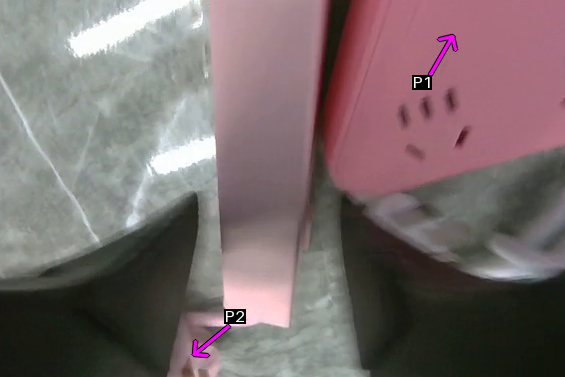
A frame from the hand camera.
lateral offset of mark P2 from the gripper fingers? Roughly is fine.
left 0.04 meters

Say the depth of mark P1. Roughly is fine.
around 0.09 meters

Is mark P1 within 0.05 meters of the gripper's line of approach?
no

